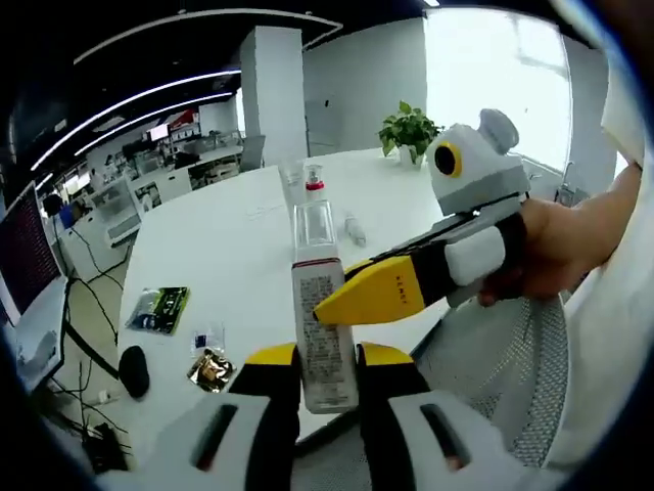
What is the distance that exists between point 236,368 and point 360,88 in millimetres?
3414

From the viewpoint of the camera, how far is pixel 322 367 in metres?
0.09

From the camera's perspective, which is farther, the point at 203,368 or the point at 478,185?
the point at 203,368

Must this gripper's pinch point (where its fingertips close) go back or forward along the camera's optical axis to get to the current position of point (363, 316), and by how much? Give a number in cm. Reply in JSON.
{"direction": "back", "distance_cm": 3.3}

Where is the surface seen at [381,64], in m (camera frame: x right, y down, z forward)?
(0.697, -2.464, 2.103)

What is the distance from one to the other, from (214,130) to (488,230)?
5958 mm

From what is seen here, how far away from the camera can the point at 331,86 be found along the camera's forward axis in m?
2.85

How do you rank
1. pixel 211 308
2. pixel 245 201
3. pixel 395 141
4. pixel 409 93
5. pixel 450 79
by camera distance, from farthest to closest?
1. pixel 409 93
2. pixel 450 79
3. pixel 395 141
4. pixel 245 201
5. pixel 211 308

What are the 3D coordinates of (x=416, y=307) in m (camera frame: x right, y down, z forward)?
(0.039, 0.027, 0.089)

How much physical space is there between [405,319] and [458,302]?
229mm

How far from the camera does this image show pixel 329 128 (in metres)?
3.30

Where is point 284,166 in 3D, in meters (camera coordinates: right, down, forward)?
(-0.090, -0.157, 0.398)

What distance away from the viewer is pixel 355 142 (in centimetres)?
305.1

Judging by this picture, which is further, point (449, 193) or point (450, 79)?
point (450, 79)

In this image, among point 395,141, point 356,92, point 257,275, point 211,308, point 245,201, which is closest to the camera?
point 211,308

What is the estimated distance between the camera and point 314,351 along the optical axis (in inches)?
3.76

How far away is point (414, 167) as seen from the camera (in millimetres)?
1066

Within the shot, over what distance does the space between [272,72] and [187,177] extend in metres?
1.82

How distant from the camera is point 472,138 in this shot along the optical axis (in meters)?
0.11

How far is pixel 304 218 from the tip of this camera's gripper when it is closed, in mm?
69

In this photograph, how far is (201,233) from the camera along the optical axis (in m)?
0.57

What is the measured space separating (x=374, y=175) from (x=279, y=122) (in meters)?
2.38

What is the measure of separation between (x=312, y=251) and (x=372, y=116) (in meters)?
3.17

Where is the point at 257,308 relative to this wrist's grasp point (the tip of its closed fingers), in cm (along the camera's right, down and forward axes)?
(-12.3, 5.6, 21.9)

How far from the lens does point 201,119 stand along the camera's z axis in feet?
13.07

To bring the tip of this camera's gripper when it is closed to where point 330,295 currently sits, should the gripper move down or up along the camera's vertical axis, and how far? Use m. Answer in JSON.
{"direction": "up", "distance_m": 0.026}

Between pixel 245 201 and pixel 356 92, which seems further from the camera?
pixel 356 92
